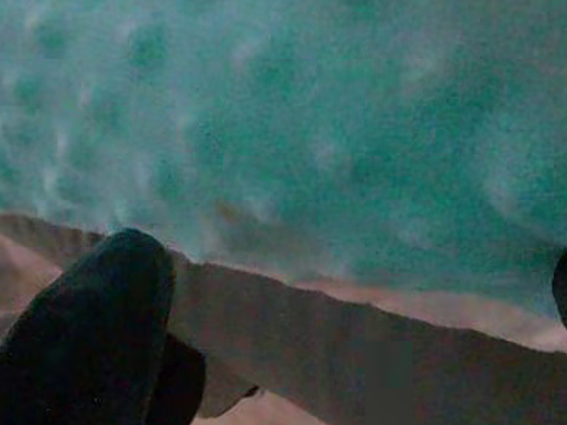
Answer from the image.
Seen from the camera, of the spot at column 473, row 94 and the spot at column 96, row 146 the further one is the spot at column 96, row 146.
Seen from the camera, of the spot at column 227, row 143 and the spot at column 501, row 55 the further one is the spot at column 227, row 143.
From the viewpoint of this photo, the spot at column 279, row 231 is 4.2 inches away.
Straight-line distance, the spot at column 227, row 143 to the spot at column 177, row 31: 0.7 inches.
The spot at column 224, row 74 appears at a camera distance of 3.5 inches.
